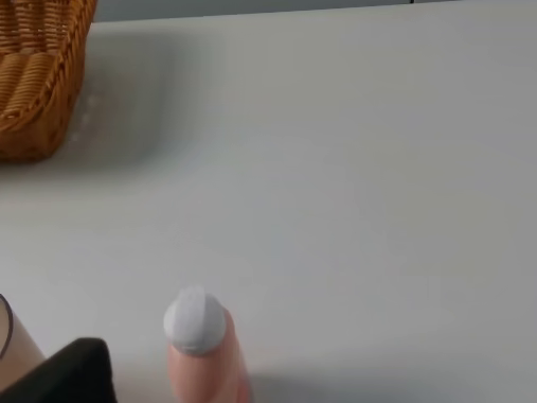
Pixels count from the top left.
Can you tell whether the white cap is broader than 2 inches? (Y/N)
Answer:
N
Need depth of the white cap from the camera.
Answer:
That's 11.9 inches.
